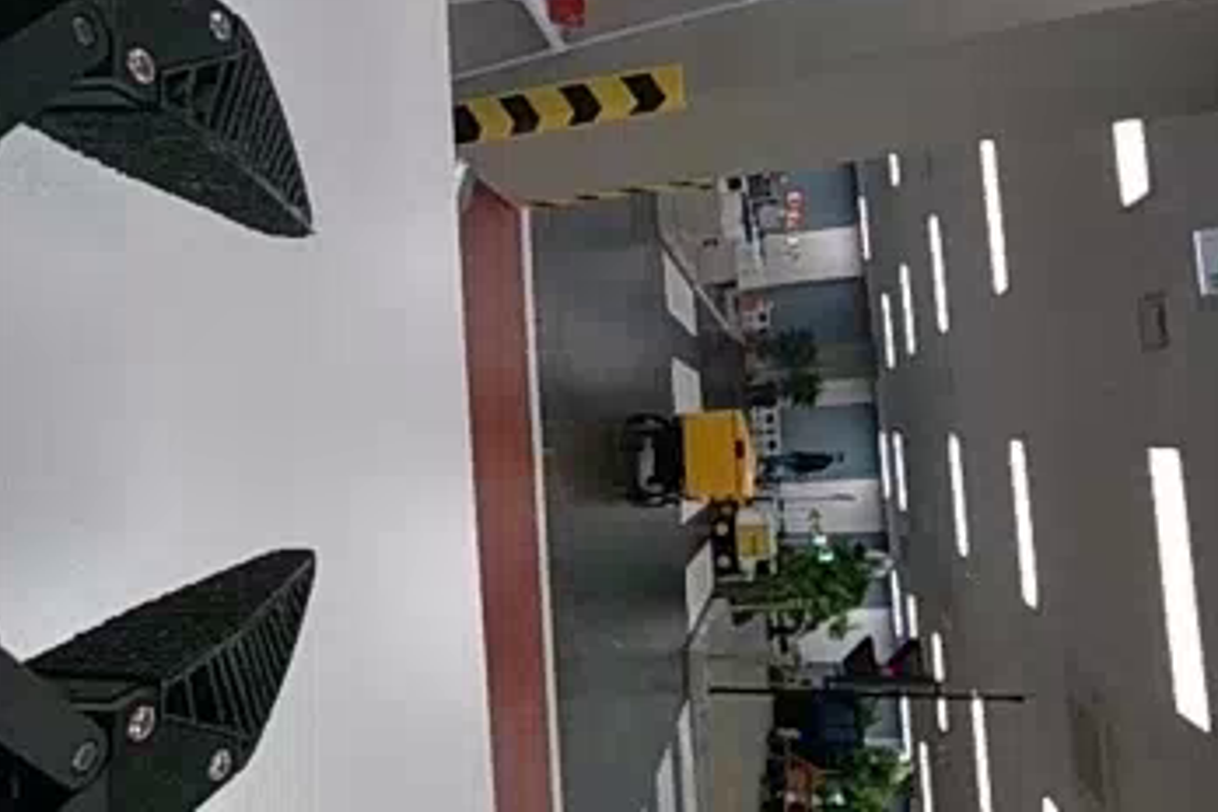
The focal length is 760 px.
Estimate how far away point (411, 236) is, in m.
0.495
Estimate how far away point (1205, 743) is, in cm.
336.5
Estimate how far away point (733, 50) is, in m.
2.096
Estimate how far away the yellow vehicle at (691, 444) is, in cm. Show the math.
True size ≈ 52.8 cm
Endpoints: (691, 414), (691, 498)
Apparent size = 498 − 414 = 84 px
Depth = focal length × true size ÷ apparent size = 760 × 52.8 ÷ 84 = 477.7 cm
